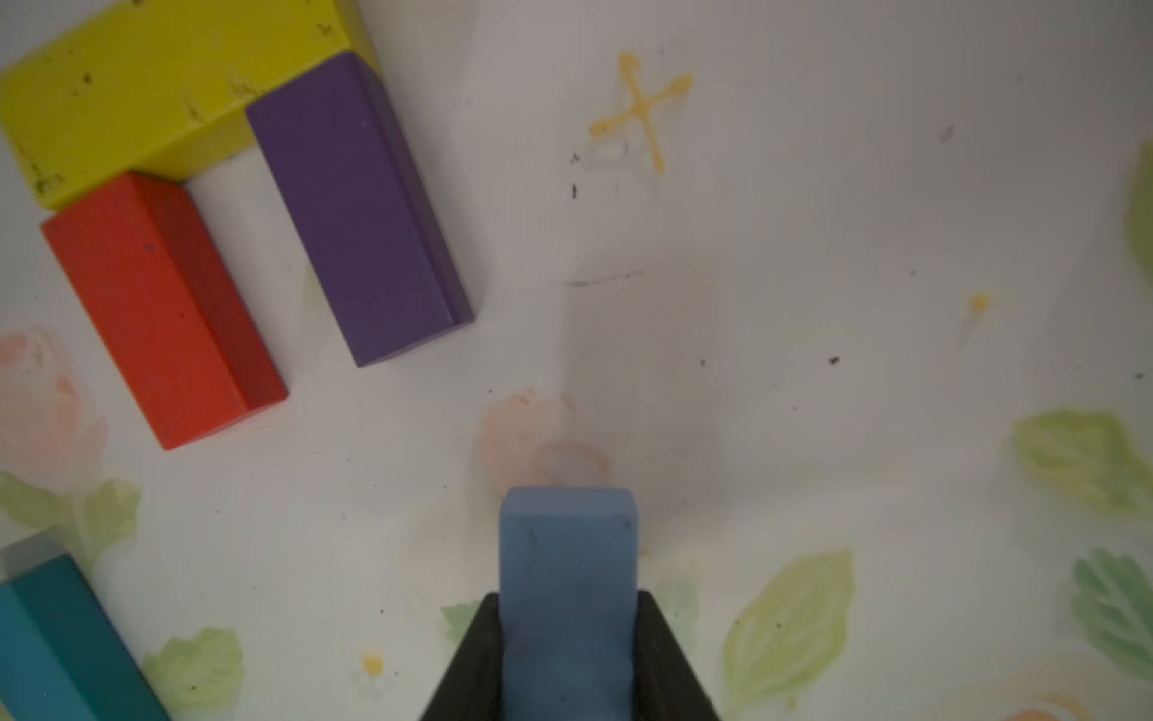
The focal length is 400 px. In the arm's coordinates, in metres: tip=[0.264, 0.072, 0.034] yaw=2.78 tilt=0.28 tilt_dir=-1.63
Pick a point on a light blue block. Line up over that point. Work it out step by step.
Light blue block: pixel (568, 549)
Spot straight below the gripper: (569, 602)
Offset right in the image ≈ 0.001 m
Offset up in the image ≈ 0.022 m
Image right, in the arm's axes = (cos(yaw), sin(yaw)) = (cos(2.78), sin(2.78)) = (-0.935, 0.354)
Image up, in the arm's axes = (-sin(yaw), cos(yaw)) = (-0.354, -0.935)
Move = offset right × image right + offset up × image up = 0.001 × (-0.935, 0.354) + 0.022 × (-0.354, -0.935) = (-0.009, -0.020) m
New position = tip + move = (0.264, 0.072) + (-0.009, -0.020) = (0.255, 0.052) m
Length of the move = √((-0.009)² + (-0.020)²) = 0.022 m
Already lined up (within 0.02 m)? 0.022 ≥ 0.02, so no
